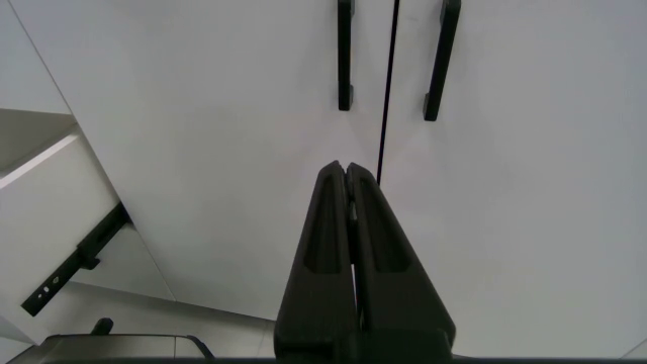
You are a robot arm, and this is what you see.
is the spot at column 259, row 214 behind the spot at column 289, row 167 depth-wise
yes
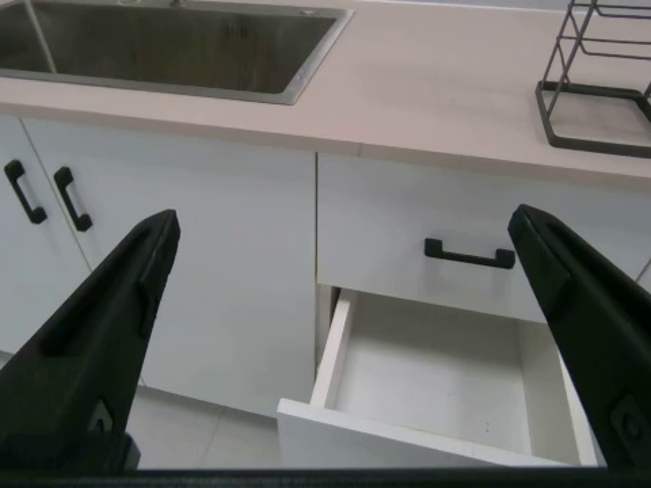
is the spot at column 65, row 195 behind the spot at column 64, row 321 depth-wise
yes
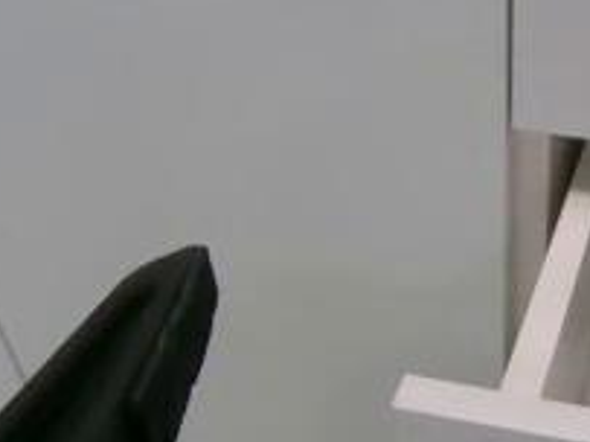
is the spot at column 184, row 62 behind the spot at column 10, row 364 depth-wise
no
